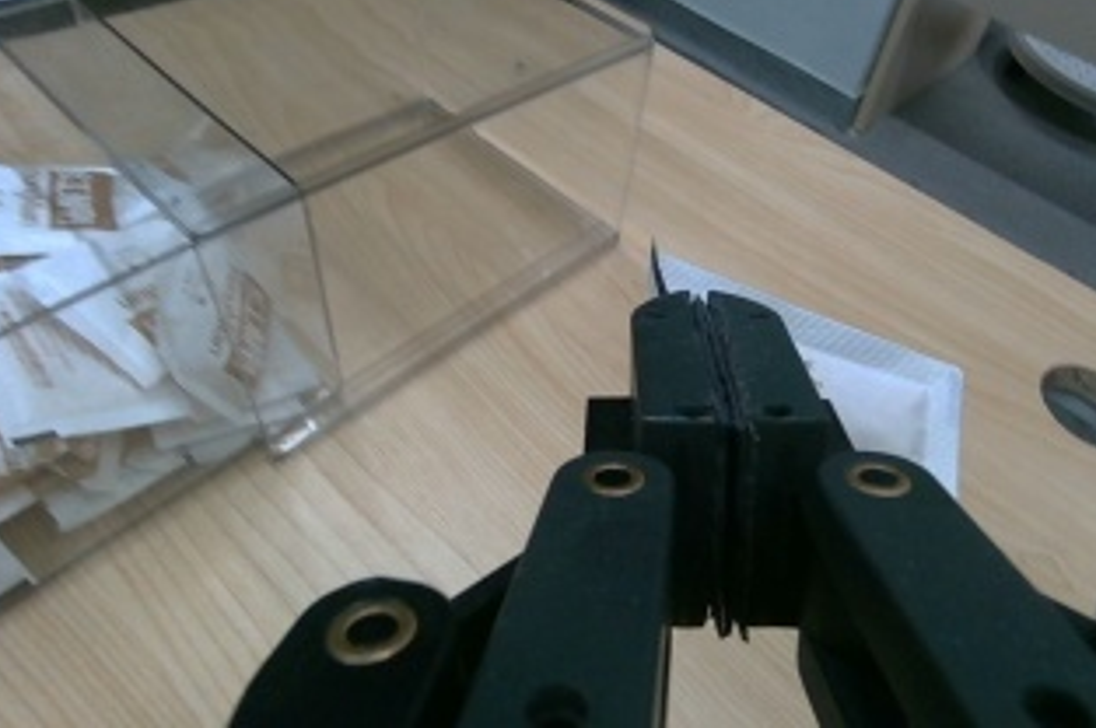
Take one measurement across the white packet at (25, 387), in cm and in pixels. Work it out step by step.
True span ≈ 3.1 cm
Opposite edges: (0, 425), (66, 326)
Span in the image = √((66 - 0)² + (425 - 326)²) = 119 px
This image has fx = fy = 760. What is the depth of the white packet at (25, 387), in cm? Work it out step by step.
Depth = focal length · true span / span in the image = 760 · 3.1 / 119 = 19.8 cm
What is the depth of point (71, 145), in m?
0.29
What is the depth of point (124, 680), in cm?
22.0
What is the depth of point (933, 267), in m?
0.40
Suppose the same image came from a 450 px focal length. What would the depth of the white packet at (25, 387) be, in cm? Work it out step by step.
Depth = focal length · true span / span in the image = 450 · 3.1 / 119 = 11.7 cm
